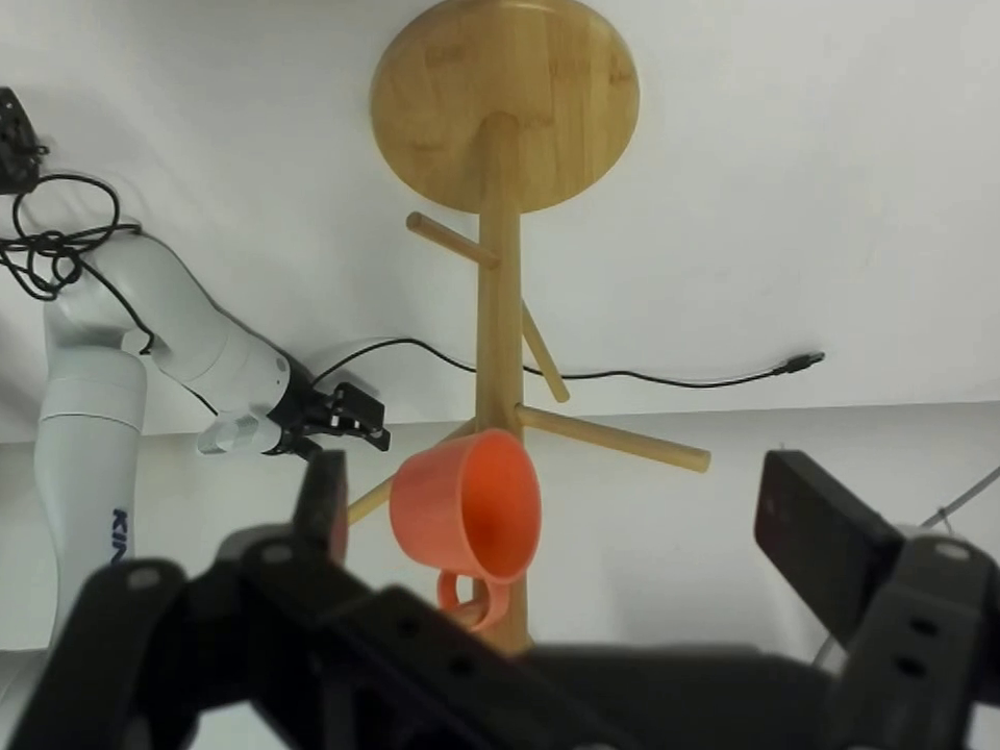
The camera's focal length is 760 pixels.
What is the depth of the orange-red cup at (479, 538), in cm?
30.3
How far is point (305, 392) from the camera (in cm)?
74.9
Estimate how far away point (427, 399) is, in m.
0.826
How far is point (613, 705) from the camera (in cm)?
8.7
